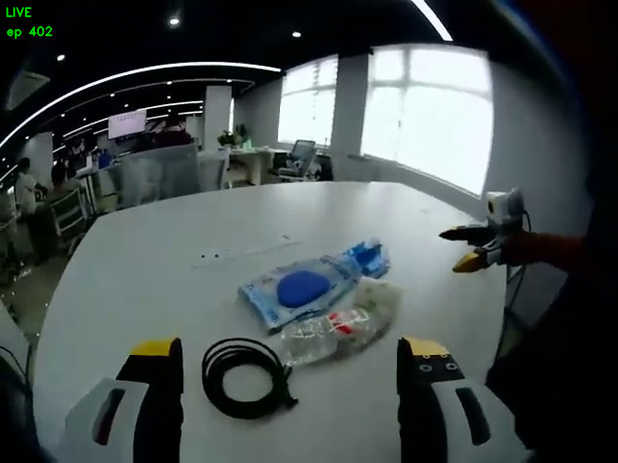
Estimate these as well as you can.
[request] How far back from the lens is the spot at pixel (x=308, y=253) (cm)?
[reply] Estimated at 48.8 cm.
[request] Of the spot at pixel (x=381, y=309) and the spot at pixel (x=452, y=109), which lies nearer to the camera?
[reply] The spot at pixel (x=381, y=309) is nearer.
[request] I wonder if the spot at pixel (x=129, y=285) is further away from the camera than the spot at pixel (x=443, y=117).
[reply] No
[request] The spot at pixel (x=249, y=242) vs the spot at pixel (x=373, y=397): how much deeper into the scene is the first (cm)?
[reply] 30.5 cm more distance.
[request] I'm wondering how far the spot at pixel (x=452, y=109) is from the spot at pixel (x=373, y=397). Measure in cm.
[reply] Estimated: 240.1 cm.
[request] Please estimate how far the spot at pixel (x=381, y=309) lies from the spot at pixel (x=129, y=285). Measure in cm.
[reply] roughly 52.7 cm
